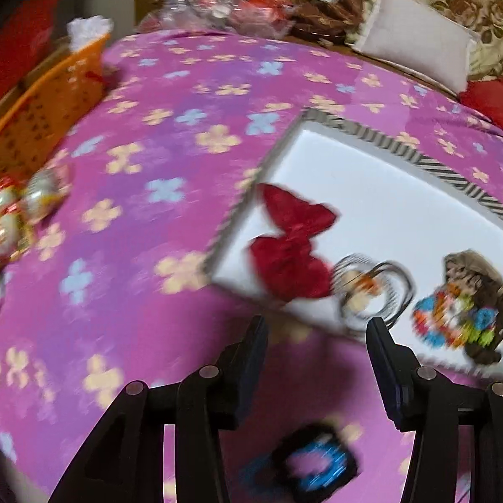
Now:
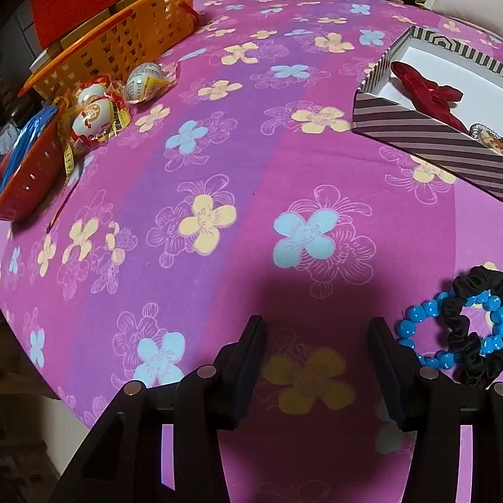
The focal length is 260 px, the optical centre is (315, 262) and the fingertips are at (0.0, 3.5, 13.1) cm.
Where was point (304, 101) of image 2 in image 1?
[169, 242]
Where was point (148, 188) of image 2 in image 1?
[55, 335]
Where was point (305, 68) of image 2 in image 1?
[180, 185]
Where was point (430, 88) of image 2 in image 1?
[295, 225]
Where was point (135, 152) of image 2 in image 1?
[39, 287]
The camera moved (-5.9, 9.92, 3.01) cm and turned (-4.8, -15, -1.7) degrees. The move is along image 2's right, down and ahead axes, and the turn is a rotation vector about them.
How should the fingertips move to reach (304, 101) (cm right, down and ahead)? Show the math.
In image 1: (169, 242)
Lens distortion: too large to triangulate
Depth ≈ 18.8 cm
Right of the camera ≈ -0.9 cm
Down from the camera ≈ -13.6 cm
From the fingertips = (right, down, depth) − fingertips = (-0.9, -13.6, 18.8) − (0.0, 3.5, 13.1) = (-0.9, -17.1, 5.7) cm
Between the fingers? no
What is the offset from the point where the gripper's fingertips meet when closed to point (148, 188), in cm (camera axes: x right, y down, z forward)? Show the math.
In image 1: (55, 335)
Lens distortion: too large to triangulate
Depth ≈ 15.9 cm
Right of the camera ≈ -12.5 cm
Down from the camera ≈ -5.6 cm
From the fingertips = (right, down, depth) − fingertips = (-12.5, -5.6, 15.9) − (0.0, 3.5, 13.1) = (-12.5, -9.1, 2.8) cm
Between the fingers? no
